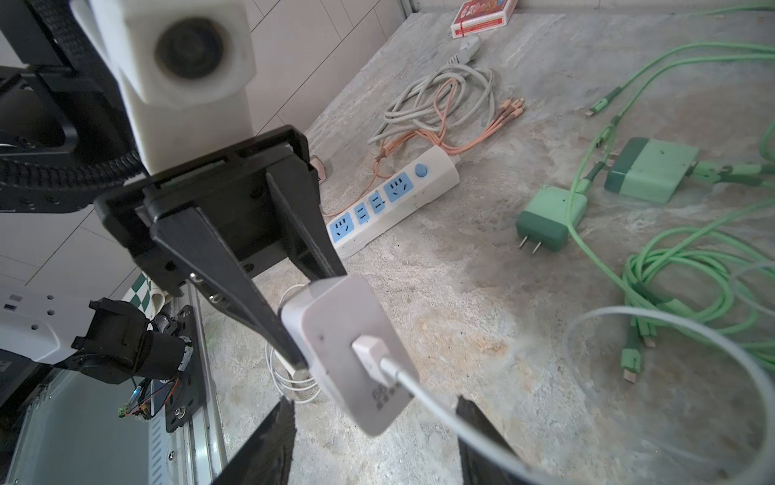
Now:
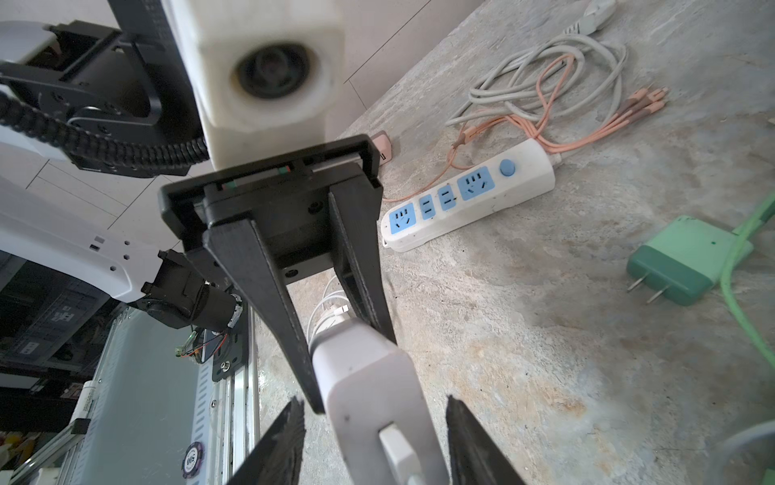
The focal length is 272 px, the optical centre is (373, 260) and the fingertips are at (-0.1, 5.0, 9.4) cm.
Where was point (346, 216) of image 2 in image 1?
[286, 191]
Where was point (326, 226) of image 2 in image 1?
[270, 213]
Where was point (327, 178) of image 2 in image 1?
[262, 162]
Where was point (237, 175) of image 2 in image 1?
[173, 175]
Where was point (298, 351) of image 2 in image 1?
[265, 312]
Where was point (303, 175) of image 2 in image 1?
[239, 164]
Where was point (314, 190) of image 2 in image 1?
[252, 174]
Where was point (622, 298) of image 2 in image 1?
[518, 255]
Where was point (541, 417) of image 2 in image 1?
[477, 363]
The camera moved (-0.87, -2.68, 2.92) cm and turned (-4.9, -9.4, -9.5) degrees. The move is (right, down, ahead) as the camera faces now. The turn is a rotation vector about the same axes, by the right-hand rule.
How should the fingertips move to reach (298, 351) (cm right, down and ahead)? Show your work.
In image 1: (265, 312)
Lens distortion: small
Corrected for the turn = (265, 312) rotated by (4.9, 9.4, 9.5) degrees = (310, 272)
Parallax in y = 272 - 351 = -79 px
Pixels from centre = 272 - 260 = 12 px
Depth = (focal length × move down - pixels from centre × move ahead) / parallax = (272 × (-2.68) - 12 × 2.92) / (-79) = (-728.96 - 35.04) / (-79) = -764 / (-79) = 9.7 cm
Right of the camera ≈ -2.7 cm
Down from the camera ≈ 3.0 cm
From the fingertips = (right, down, depth) - fingertips = (-2.7, 3.0, 9.7) - (-0.1, 5.0, 9.4) = (-2.6, -2.0, 0.3) cm
Between the fingers? maybe
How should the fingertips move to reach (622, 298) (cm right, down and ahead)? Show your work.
In image 1: (518, 255)
Lens distortion: small
Corrected for the turn = (518, 255) rotated by (4.9, 9.4, 9.5) degrees = (582, 261)
Parallax in x = 582 - 622 = -40 px
Pixels from centre = 582 - 373 = 209 px
Depth = (focal length × move right - pixels from centre × move ahead) / parallax = (272 × (-0.87) - 209 × 2.92) / (-40) = (-236.64 - 610.28) / (-40) = -846.92 / (-40) = 21.2 cm
Right of the camera ≈ 19.5 cm
Down from the camera ≈ 2.7 cm
From the fingertips = (right, down, depth) - fingertips = (19.5, 2.7, 21.2) - (-0.1, 5.0, 9.4) = (19.6, -2.3, 11.8) cm
Between the fingers? no
